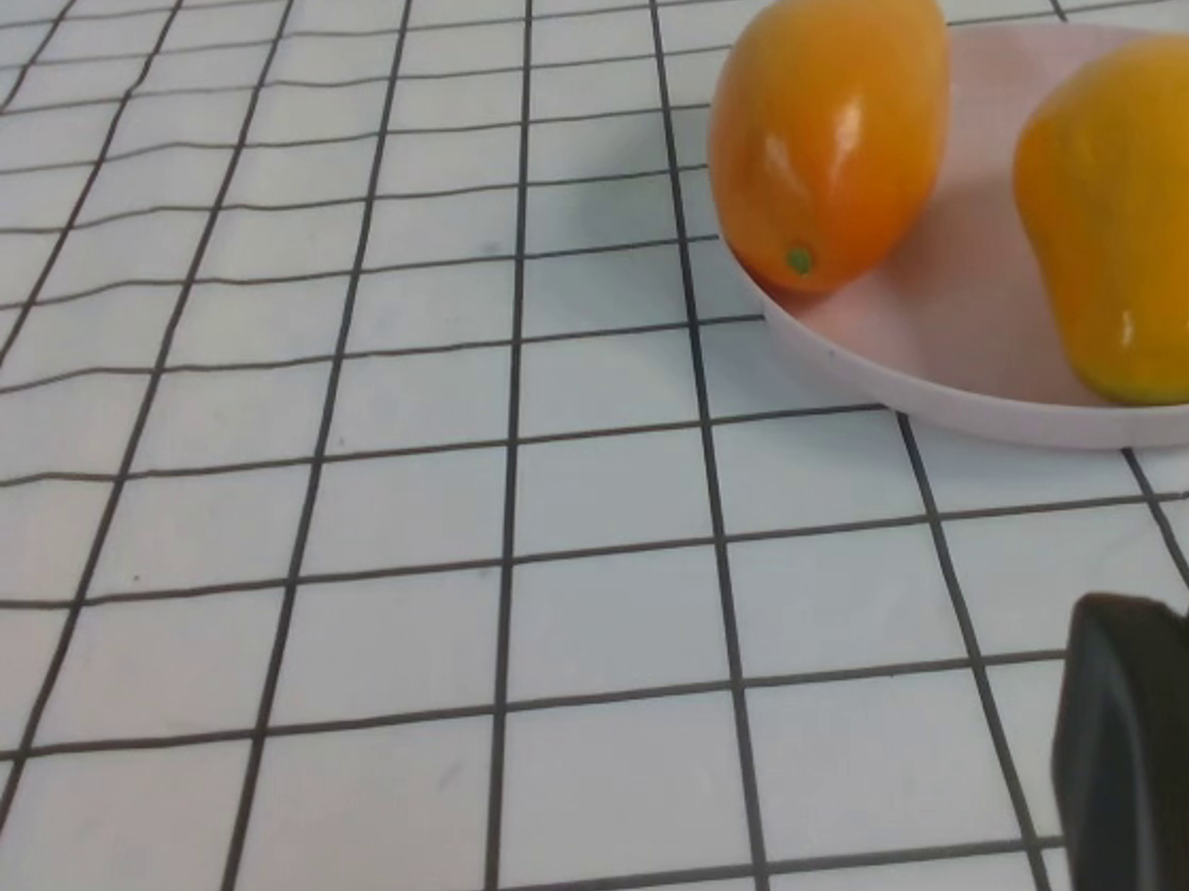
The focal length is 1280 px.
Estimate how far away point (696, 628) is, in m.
0.272
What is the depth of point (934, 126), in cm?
33.3
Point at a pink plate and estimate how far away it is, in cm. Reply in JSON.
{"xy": [943, 332], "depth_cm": 33.4}
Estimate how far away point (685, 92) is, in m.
0.445
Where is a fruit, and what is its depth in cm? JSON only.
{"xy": [830, 115], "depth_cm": 30.6}
